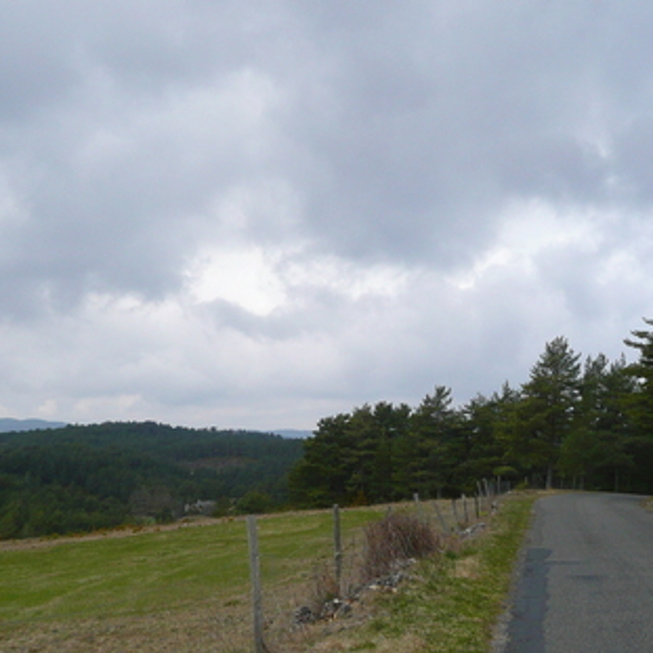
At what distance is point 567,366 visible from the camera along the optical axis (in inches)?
2812

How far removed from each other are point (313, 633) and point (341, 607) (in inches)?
59.0

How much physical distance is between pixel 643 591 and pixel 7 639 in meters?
12.9

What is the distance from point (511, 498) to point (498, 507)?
9.43 m

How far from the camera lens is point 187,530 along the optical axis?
3955cm

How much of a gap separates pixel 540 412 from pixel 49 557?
4828 centimetres

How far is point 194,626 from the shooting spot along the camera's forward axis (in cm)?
1451

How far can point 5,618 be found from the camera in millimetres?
18472

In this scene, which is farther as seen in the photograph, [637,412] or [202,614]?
[637,412]

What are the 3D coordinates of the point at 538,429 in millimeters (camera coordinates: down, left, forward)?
(10238, -21247, 68890)

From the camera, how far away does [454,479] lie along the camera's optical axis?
78901 mm

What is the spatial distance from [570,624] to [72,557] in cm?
2602

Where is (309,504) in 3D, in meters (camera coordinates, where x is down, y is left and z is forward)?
(19.81, 1.58, 80.29)

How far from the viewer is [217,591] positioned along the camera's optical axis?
1913 centimetres

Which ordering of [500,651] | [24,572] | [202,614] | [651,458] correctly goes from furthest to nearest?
1. [651,458]
2. [24,572]
3. [202,614]
4. [500,651]

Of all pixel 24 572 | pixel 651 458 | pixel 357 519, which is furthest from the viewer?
pixel 651 458

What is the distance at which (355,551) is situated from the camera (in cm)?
1850

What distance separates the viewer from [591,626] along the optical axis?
943 centimetres

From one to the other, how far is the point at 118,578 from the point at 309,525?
13.1 metres

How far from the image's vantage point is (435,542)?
52.8 feet

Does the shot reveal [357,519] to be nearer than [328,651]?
No

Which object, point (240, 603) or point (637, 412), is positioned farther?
point (637, 412)

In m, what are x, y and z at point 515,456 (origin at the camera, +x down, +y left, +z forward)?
(12.84, -18.81, 68.72)
